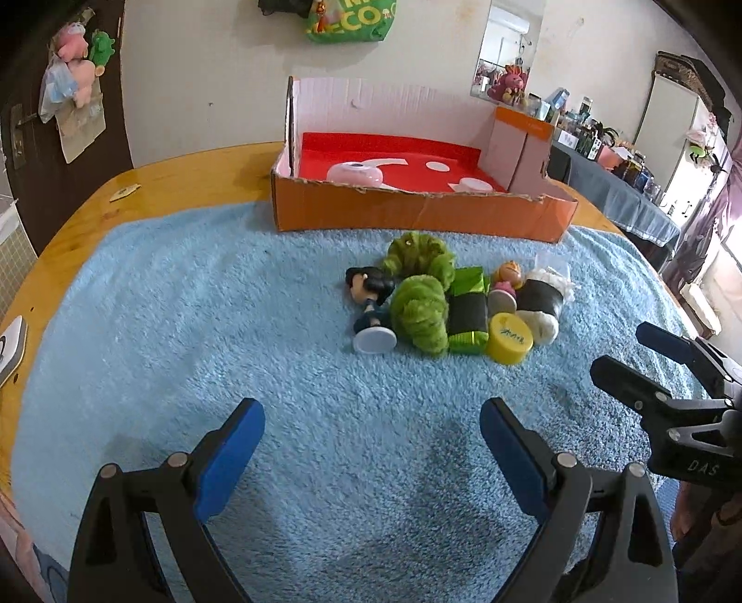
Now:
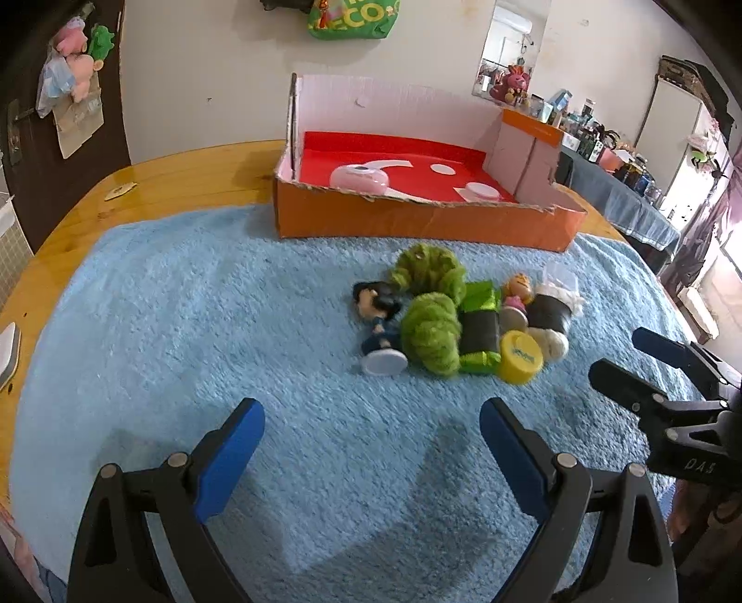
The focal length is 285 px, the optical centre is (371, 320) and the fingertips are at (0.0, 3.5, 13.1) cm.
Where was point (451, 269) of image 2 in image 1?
[440, 254]
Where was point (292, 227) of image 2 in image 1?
[290, 221]
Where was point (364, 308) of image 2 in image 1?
[357, 292]
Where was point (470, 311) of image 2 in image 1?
[459, 295]
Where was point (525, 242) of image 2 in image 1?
[517, 233]
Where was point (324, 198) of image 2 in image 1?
[318, 191]
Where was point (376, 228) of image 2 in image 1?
[370, 220]
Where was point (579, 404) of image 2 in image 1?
[572, 386]
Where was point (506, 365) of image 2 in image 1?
[494, 344]
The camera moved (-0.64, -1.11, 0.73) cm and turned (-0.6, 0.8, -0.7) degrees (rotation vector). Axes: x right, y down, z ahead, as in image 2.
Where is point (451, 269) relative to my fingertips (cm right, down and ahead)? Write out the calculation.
Same point in image 1: (440, 254)
Lens distortion: small
Without the rotation = (440, 254) rotated by (0.6, -0.8, 0.7) degrees = (437, 252)
Disparity in y = 252 - 269 = -17 px
Pixels from centre = 252 - 320 = -68 px
Depth = (focal length * move down - pixels from centre * move ahead) / disparity = (285 * (-1.11) - (-68) * 0.73) / (-17) = (-316.35 - (-49.64)) / (-17) = -266.71 / (-17) = 15.7 cm
Right of the camera ~ 4.6 cm
Down from the camera ~ -2.9 cm
Offset = (right, down, depth) - fingertips = (4.6, -2.9, 15.7) - (0.0, 3.5, 13.1) = (4.6, -6.4, 2.6) cm
Is that point where the fingertips would close? no
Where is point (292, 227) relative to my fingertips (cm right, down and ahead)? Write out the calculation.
Same point in image 1: (290, 221)
Lens distortion: too large to triangulate
Estimated depth ~ 18.7 cm
Right of the camera ~ -5.5 cm
Down from the camera ~ -6.6 cm
Offset = (right, down, depth) - fingertips = (-5.5, -6.6, 18.7) - (0.0, 3.5, 13.1) = (-5.5, -10.1, 5.6) cm
Is that point where the fingertips would close? no
